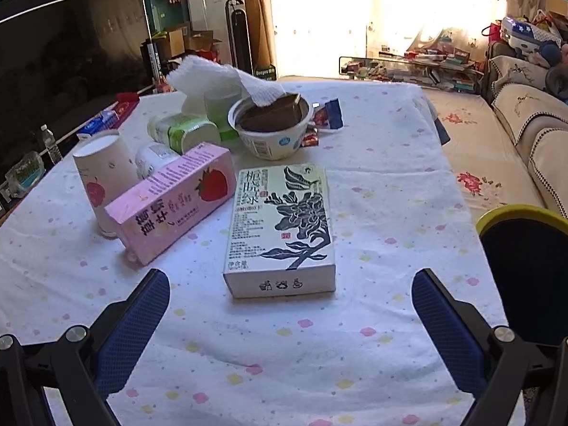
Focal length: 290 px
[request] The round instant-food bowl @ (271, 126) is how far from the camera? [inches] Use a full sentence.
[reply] The round instant-food bowl @ (271, 126) has a depth from the camera of 11.6 in.
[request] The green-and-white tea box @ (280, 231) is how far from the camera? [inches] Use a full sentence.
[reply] The green-and-white tea box @ (280, 231) has a depth from the camera of 8.0 in.
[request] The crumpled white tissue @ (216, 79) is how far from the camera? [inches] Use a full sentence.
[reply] The crumpled white tissue @ (216, 79) has a depth from the camera of 12.8 in.
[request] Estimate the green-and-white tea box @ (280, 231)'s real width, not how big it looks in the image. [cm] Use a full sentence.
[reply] To fit around the green-and-white tea box @ (280, 231), the fingers should spread 7.3 cm.
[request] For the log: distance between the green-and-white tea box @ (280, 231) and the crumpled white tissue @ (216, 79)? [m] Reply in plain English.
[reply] Straight-line distance, the green-and-white tea box @ (280, 231) to the crumpled white tissue @ (216, 79): 0.217 m.
